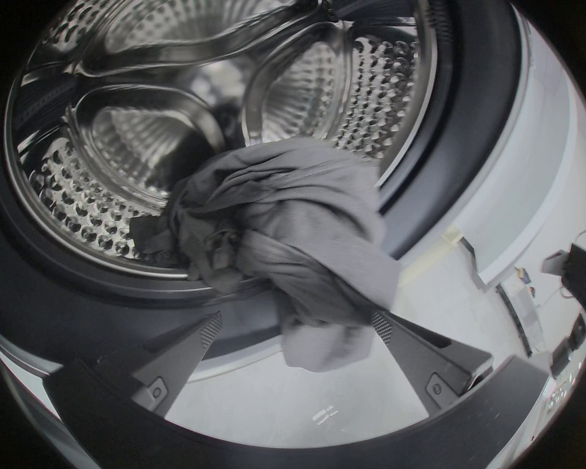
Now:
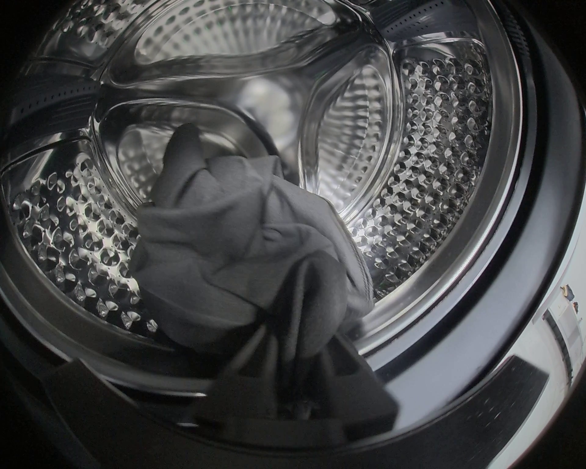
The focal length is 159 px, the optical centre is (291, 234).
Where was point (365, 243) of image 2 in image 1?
hidden
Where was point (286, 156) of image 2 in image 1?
[232, 125]
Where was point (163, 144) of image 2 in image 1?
[128, 118]
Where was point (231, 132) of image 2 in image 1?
[186, 107]
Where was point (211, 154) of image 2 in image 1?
[170, 126]
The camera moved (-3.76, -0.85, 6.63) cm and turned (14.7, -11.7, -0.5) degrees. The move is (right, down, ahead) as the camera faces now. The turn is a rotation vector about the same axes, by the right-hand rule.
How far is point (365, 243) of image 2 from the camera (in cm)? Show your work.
Same point in image 1: hidden, so can't triangulate
Depth ≈ 28.4 cm
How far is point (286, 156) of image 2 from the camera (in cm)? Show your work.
Same point in image 1: (232, 125)
Lens distortion: too large to triangulate
Depth ≈ 19.6 cm
